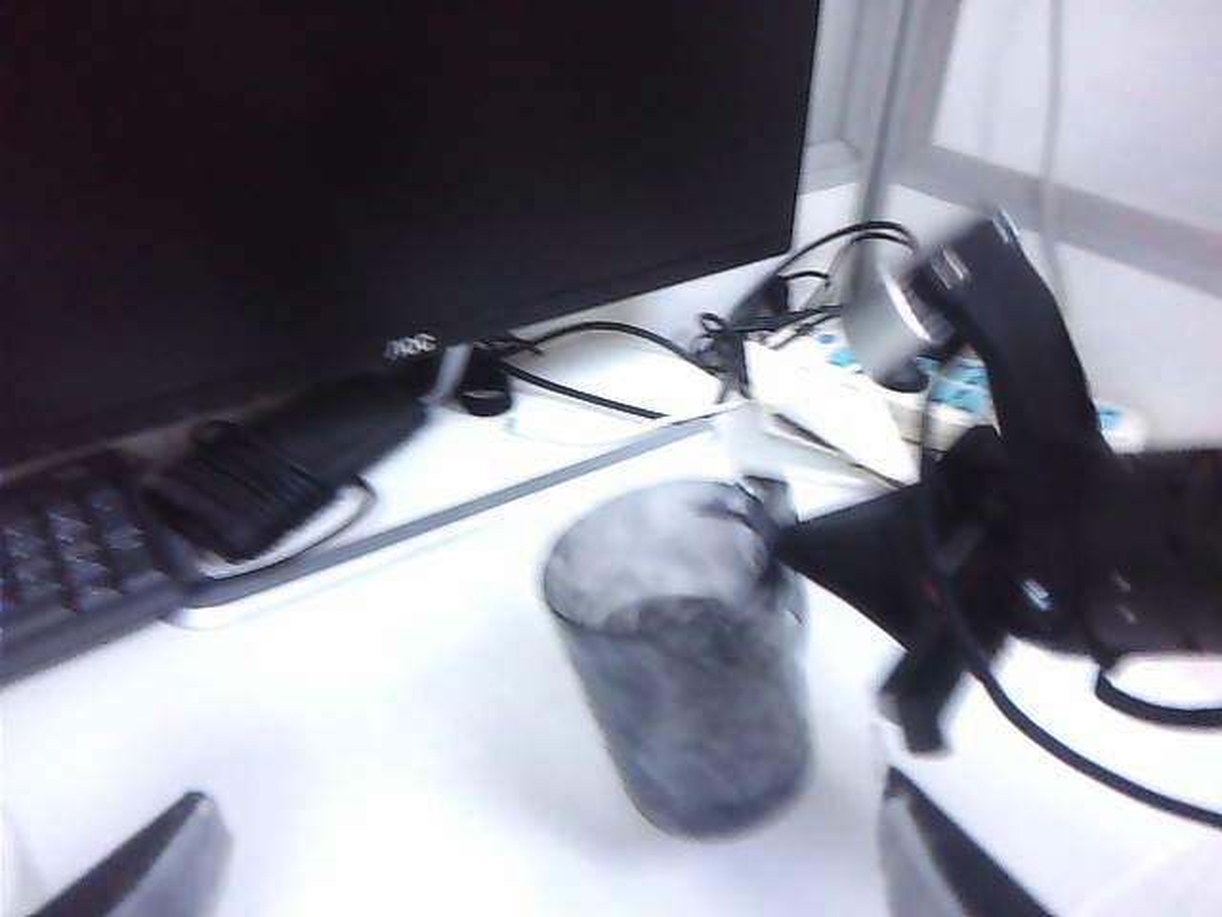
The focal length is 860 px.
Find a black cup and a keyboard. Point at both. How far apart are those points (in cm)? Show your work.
Black cup: pixel (678, 658), depth ≈ 25.1 cm
Keyboard: pixel (77, 562), depth ≈ 40.0 cm
Gap across the image ≈ 26.7 cm
Depth gap = 40.0 - 25.1 = 14.9 cm
Distance = sqrt(gap across the image^2 + depth gap^2) = sqrt(26.7^2 + 14.9^2) = 30.6 cm
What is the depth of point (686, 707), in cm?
26.2
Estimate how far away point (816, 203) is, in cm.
73.6
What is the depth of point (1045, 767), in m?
0.36
